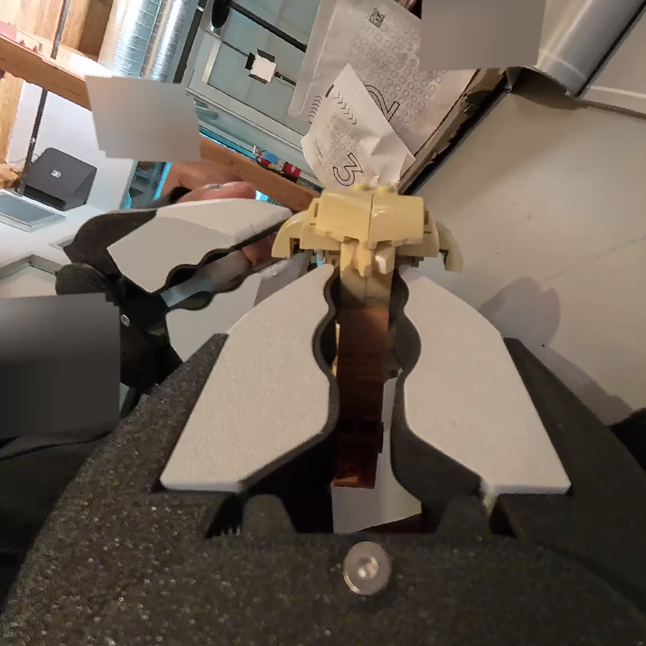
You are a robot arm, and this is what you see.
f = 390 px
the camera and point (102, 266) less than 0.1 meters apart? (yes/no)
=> no
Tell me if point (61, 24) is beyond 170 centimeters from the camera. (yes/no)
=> yes
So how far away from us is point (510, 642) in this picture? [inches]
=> 1.7 inches
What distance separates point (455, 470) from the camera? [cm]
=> 6.5 centimeters
